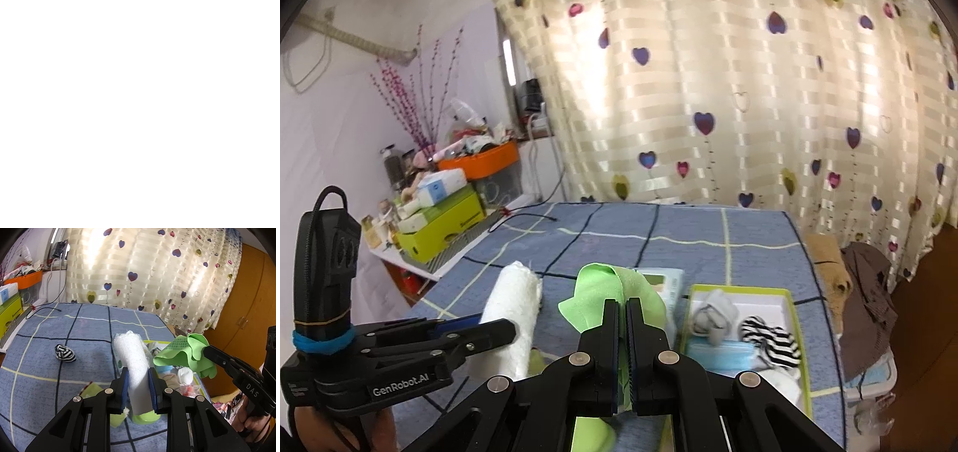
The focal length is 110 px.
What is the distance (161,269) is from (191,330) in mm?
678

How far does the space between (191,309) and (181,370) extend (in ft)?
2.493

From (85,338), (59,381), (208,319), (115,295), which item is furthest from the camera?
(208,319)

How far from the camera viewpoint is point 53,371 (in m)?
0.216

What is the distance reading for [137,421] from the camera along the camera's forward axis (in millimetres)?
179

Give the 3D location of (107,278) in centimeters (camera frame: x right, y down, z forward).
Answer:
(-16.4, -36.6, 50.2)

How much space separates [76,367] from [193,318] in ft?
3.324

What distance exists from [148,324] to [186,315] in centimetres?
56.4

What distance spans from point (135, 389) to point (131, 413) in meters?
0.159

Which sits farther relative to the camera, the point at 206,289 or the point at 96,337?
the point at 206,289

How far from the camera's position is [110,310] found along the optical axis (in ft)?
1.819

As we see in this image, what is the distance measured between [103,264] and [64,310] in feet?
1.065

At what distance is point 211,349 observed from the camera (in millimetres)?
129

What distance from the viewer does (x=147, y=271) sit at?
0.538m

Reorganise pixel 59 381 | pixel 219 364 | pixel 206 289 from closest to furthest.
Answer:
pixel 219 364
pixel 59 381
pixel 206 289

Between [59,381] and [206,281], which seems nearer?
[59,381]

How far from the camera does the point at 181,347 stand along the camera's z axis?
0.467 feet

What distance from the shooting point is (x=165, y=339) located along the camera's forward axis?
0.510 m

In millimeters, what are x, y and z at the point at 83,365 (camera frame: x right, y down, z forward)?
(-154, 62, 272)

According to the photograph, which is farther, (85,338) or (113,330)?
(113,330)

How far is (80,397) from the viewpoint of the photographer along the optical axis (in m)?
0.066

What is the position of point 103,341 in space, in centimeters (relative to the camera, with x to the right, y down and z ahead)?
(-11.9, -0.7, 36.5)

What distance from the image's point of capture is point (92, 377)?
0.256 metres
